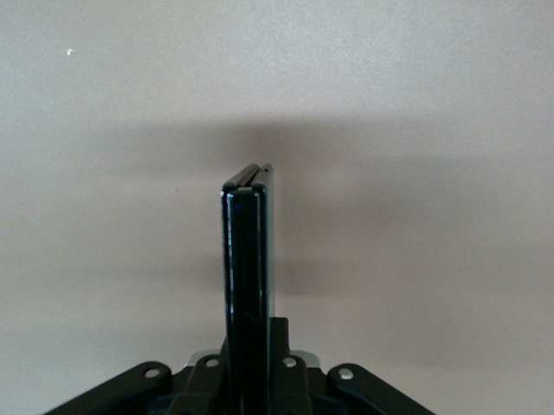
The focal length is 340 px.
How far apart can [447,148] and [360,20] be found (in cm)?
8.9

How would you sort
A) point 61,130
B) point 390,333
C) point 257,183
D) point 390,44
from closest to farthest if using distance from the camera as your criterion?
point 257,183 → point 390,44 → point 61,130 → point 390,333

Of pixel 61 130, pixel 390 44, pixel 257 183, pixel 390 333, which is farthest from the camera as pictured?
pixel 390 333

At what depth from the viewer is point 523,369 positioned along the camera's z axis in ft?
0.83

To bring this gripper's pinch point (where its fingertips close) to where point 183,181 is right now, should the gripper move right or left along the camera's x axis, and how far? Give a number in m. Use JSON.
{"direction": "left", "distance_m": 0.052}

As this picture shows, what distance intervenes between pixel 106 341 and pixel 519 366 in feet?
1.06

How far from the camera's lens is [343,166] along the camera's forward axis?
0.21 m

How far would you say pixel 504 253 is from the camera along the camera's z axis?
22.2 cm

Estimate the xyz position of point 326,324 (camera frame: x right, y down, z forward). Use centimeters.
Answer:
(3.5, 8.4, 24.9)

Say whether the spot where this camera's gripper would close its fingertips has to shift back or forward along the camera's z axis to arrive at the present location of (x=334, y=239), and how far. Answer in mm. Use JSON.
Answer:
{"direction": "forward", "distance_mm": 61}

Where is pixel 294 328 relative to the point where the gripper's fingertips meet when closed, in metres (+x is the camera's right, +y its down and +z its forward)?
(0.022, 0.026, 0.087)

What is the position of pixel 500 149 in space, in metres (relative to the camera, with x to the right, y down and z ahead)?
(0.133, -0.037, 0.200)

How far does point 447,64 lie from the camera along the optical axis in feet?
0.61

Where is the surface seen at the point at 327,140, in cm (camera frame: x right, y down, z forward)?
(2.9, -4.3, 20.3)

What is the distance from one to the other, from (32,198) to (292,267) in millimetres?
184

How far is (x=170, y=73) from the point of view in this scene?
19.4cm

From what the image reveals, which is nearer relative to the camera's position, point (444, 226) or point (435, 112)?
point (435, 112)

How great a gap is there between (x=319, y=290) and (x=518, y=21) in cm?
19.6

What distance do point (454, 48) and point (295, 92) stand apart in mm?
90

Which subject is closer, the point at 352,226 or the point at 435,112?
the point at 435,112

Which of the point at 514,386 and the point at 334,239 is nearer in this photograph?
the point at 334,239

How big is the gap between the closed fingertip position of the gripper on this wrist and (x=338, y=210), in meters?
0.10

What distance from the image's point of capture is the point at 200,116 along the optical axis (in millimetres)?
202

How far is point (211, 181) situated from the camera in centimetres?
21.6

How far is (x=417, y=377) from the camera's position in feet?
0.86

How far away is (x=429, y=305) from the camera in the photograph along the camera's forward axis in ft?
0.79

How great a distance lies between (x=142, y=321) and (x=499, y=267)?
0.26 metres
